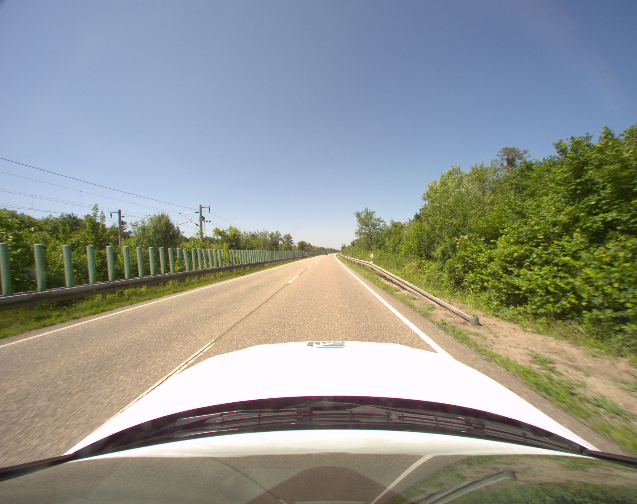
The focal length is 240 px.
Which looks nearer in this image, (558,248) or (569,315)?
(569,315)

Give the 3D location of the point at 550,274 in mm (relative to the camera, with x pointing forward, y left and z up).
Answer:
(5785, -5515, -562)

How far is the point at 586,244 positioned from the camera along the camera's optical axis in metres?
5.36

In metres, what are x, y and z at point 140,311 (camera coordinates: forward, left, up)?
(6.61, 5.05, -1.67)

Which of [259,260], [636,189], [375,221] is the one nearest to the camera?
[636,189]

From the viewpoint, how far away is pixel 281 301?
7.55 meters

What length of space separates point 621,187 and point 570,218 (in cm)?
100

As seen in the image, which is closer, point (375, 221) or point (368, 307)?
point (368, 307)

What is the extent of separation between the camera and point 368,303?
23.3ft

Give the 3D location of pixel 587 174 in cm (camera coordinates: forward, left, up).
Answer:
(562, -623, 178)

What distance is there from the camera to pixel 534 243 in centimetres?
645

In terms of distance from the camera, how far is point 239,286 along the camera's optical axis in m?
11.4

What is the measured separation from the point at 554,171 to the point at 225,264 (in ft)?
57.4

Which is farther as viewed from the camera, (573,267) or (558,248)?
(558,248)

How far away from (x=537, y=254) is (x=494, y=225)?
13.7 ft

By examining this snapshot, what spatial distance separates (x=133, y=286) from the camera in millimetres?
8795

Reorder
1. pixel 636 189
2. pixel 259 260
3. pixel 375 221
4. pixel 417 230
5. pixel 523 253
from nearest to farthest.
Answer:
1. pixel 636 189
2. pixel 523 253
3. pixel 417 230
4. pixel 259 260
5. pixel 375 221

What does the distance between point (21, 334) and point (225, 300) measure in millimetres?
4227

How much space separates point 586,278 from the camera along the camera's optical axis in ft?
15.9

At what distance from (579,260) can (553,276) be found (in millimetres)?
569

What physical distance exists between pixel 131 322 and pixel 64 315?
2396 mm

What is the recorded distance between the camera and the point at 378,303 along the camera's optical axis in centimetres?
708

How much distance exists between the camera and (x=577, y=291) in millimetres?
4575
